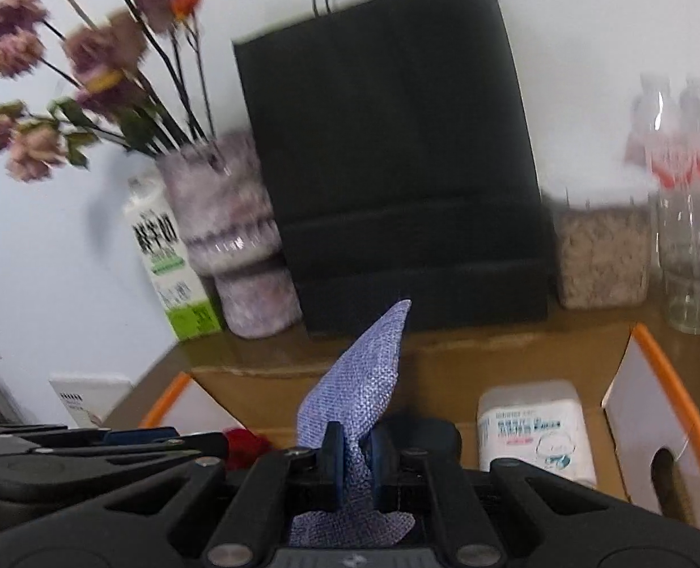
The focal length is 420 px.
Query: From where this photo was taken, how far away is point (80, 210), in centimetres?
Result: I'd estimate 65.8 centimetres.
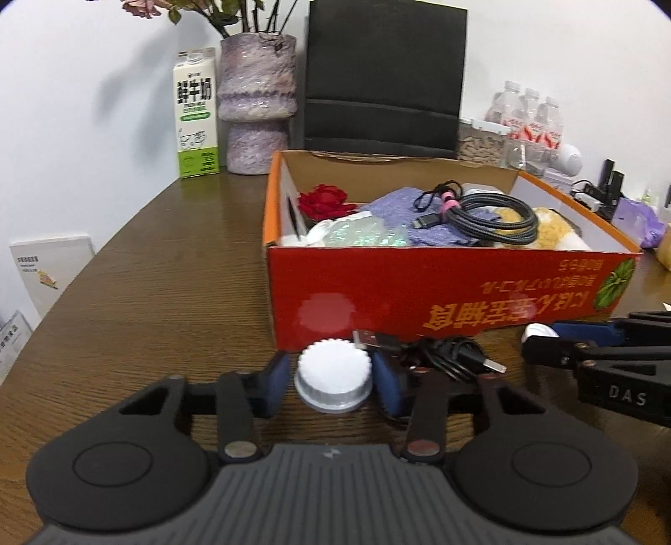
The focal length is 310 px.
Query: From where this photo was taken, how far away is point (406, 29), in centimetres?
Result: I'd estimate 36.2 centimetres.
